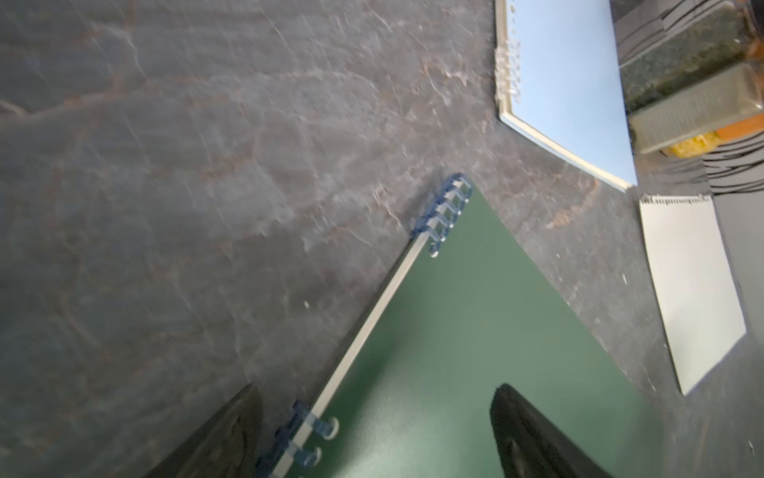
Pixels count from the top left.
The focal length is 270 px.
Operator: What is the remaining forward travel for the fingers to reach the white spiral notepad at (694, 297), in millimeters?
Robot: 183 mm
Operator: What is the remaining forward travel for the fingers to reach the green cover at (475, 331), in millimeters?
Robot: 50 mm
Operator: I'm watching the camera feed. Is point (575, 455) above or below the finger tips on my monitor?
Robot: below
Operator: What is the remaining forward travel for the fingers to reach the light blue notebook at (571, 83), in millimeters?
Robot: 209 mm
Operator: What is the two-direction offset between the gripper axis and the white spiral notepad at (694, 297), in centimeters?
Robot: 36.1 cm right, 10.4 cm down
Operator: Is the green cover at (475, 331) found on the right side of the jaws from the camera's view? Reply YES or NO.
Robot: YES
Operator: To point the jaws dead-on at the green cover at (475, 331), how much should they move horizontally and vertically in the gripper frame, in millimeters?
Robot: 54 mm right, 22 mm down
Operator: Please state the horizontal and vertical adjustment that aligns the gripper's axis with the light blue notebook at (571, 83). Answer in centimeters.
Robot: 17.0 cm right, 9.8 cm up
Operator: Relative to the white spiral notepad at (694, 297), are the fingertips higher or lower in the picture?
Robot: lower
